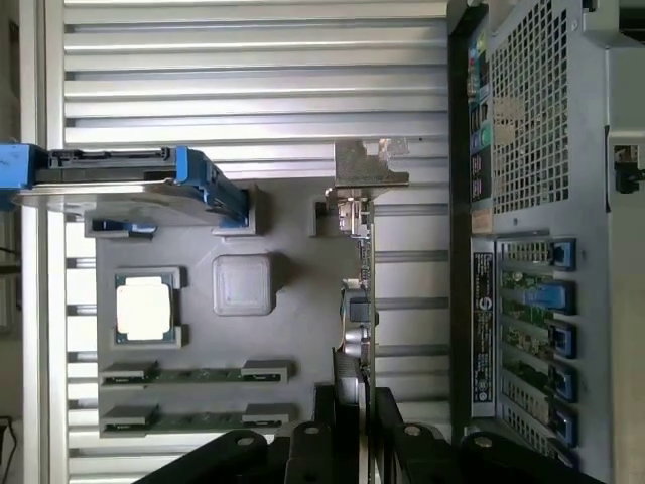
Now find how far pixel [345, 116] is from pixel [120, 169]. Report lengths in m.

Approx. 0.209 m.

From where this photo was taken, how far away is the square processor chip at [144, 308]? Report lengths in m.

Approx. 0.311 m.

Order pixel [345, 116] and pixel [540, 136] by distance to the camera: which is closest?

Pixel [540, 136].

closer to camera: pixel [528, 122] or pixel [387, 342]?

Pixel [528, 122].

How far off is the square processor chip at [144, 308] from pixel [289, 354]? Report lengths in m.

Approx. 0.121 m.

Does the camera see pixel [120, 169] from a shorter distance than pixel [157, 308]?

Yes.

